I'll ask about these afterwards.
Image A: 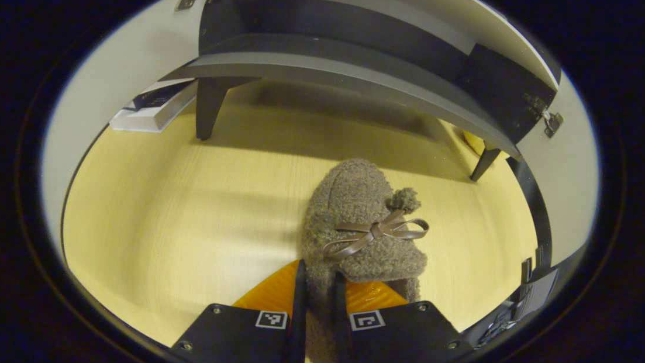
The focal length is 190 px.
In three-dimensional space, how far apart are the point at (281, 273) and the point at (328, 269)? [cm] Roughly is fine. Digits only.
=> 3
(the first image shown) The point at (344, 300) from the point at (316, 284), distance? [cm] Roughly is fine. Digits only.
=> 3
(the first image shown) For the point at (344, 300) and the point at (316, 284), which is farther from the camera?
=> point at (316, 284)
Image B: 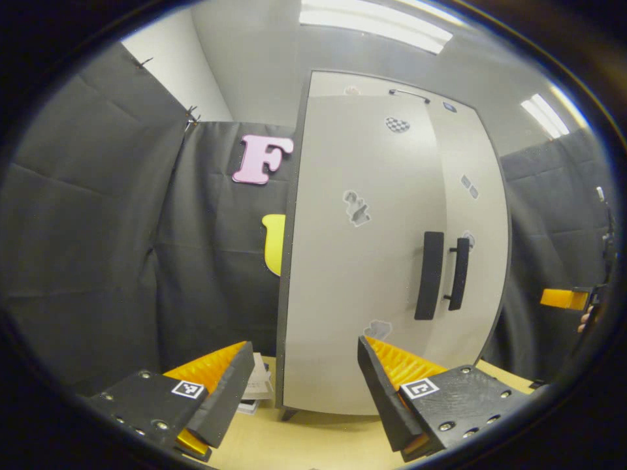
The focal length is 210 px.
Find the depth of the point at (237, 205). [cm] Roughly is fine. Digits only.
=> 92
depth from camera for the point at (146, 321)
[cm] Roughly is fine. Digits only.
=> 56
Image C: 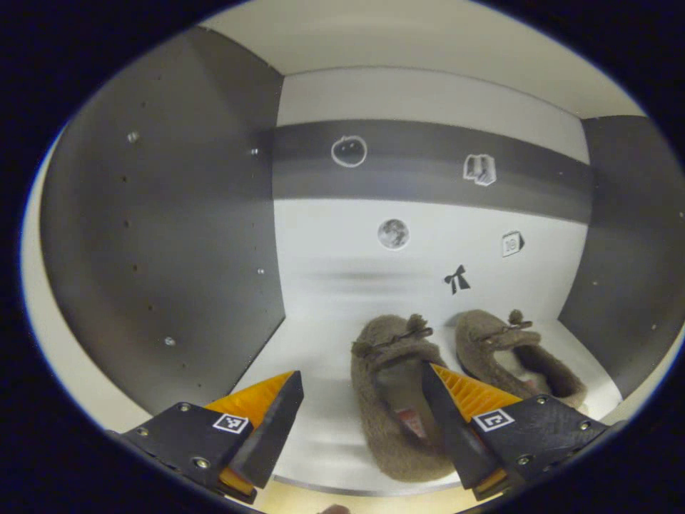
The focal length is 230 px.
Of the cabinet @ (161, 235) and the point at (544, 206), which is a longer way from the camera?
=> point at (544, 206)
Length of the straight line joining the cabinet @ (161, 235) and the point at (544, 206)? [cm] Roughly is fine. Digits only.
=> 49
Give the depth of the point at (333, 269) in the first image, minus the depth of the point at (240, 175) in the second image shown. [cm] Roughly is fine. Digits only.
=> -87
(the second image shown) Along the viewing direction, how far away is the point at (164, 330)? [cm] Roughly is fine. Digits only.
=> 64
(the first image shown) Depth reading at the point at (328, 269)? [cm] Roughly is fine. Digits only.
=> 10
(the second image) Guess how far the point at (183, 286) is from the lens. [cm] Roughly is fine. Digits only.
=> 74
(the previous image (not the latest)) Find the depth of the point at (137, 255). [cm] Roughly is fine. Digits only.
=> 60
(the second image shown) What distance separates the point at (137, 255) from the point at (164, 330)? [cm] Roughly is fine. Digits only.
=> 39
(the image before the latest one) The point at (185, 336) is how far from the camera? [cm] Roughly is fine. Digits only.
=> 67
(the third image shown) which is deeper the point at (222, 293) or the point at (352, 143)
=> point at (352, 143)
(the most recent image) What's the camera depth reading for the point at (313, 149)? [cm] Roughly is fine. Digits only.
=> 28
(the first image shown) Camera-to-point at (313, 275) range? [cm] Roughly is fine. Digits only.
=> 10
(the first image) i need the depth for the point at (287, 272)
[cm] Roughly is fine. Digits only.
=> 11
